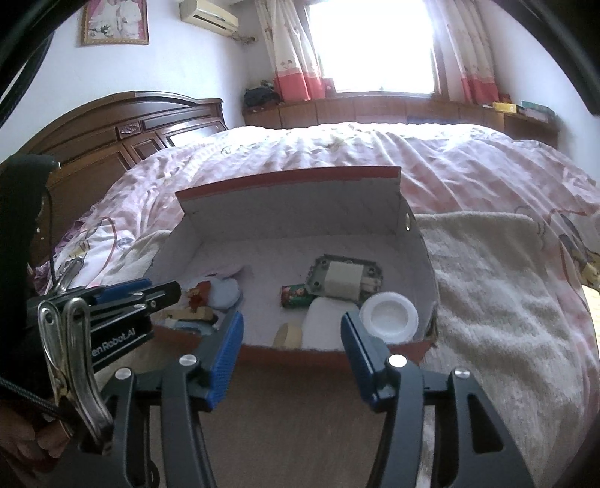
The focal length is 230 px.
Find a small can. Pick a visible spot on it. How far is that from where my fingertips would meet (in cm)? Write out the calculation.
Where the fingertips would meet: pixel (292, 320), depth ≈ 12.9 cm
Small can: pixel (294, 295), depth ≈ 20.9 cm
Forward = object depth − fingertip depth = 20.9 − 12.9 = 8.0 cm
Right of the fingertips ≈ 0.3 cm
Down from the fingertips ≈ -0.1 cm
Total distance = √(forward² + right² + down²) = √(8.0² + 0.3² + (-0.1)²) = 8.0 cm
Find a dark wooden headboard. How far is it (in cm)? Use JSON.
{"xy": [161, 119], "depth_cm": 110.6}
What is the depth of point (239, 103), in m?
1.976
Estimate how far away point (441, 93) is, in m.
1.640
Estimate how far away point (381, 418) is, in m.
0.125
